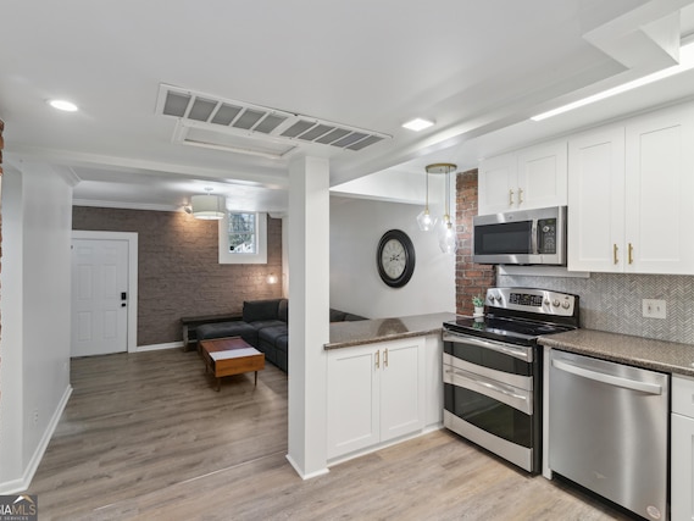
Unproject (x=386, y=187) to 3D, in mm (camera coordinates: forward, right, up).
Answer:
(3821, 401, 750)

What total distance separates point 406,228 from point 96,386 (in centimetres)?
421

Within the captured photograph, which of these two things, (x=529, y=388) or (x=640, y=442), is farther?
(x=529, y=388)

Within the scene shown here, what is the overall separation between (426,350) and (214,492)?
185 centimetres

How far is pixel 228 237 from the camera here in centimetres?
700

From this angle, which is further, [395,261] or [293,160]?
[395,261]

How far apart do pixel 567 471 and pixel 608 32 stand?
2459 mm

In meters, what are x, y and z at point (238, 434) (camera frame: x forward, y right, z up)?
(3.25, -0.94, -1.52)

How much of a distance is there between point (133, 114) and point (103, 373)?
14.4 feet

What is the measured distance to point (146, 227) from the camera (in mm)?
6317

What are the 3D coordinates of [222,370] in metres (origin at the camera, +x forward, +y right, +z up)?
(4.31, -1.43, -1.26)

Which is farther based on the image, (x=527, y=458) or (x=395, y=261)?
(x=395, y=261)

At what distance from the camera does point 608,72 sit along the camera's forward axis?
1451mm

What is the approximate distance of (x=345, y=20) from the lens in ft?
3.89

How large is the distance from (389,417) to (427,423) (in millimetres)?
438

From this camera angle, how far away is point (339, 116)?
2010 mm

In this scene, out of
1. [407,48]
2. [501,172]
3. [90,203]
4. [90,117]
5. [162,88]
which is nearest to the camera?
[407,48]

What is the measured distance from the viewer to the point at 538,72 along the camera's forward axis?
1.54 metres

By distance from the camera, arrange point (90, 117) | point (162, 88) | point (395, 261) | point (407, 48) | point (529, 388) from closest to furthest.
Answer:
point (407, 48)
point (162, 88)
point (90, 117)
point (529, 388)
point (395, 261)

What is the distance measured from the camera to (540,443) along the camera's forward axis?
2542 mm

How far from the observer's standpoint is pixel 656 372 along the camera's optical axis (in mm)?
1959

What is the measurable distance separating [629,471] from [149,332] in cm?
648

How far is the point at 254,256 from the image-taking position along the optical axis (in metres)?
7.25
